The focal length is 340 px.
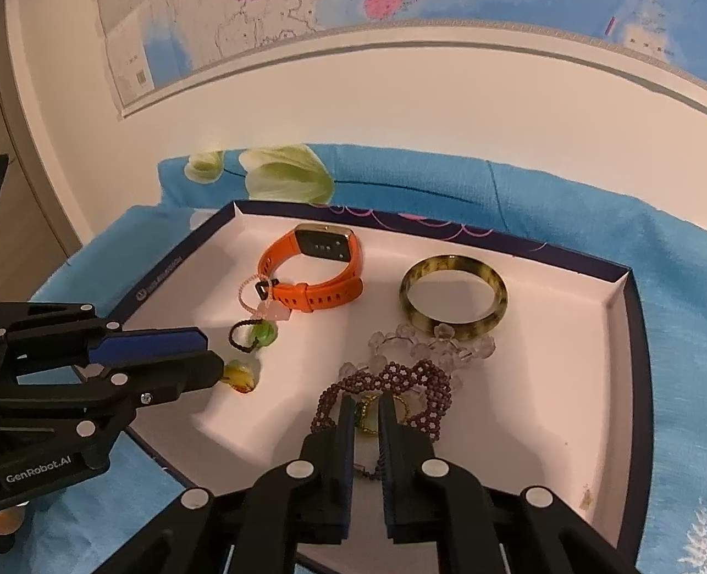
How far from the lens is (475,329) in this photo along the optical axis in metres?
0.161

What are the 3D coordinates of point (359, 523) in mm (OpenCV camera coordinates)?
(2, 91, 107)

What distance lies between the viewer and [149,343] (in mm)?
134

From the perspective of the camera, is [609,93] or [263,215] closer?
[609,93]

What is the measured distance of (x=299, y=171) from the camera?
31.4 centimetres

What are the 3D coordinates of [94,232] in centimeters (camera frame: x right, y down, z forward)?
(-94.0, -22.6, 95.3)

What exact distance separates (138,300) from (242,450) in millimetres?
137

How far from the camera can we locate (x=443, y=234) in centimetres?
20.1

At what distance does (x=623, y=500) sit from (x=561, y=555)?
0.077 metres

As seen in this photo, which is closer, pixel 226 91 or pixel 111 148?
pixel 226 91

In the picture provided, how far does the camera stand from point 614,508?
7.9cm

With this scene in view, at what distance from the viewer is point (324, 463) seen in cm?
8.1

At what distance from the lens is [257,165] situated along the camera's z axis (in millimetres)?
335

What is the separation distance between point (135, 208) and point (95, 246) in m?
0.088

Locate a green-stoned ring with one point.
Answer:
(369, 416)

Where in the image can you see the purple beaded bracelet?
[390,382]

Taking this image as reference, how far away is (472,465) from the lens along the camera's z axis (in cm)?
11.8

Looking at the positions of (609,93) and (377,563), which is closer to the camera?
(377,563)

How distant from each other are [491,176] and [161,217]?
358 millimetres
